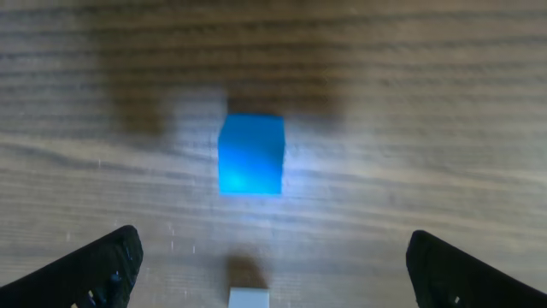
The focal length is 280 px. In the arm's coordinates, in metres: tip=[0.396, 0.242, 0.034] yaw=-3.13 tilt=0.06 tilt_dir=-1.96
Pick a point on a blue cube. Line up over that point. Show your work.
Blue cube: at (251, 138)
Spot straight below the gripper: (272, 174)
Error right in the image ≈ -0.009 m
Error up in the image ≈ 0.029 m
Image right, in the arm's axes = (cos(yaw), sin(yaw)) = (cos(-3.13), sin(-3.13)) = (-1.000, -0.012)
Image up, in the arm's axes = (-sin(yaw), cos(yaw)) = (0.012, -1.000)
Move = error right × image right + error up × image up = -0.009 × (-1.000, -0.012) + 0.029 × (0.012, -1.000) = (0.009, -0.029) m
Goal = tip + move = (0.396, 0.242) + (0.009, -0.029) = (0.405, 0.213) m
Distance to move = √(0.009² + (-0.029)²) = 0.030 m
Already lined up (within 0.02 m)? 0.030 ≥ 0.02, so no
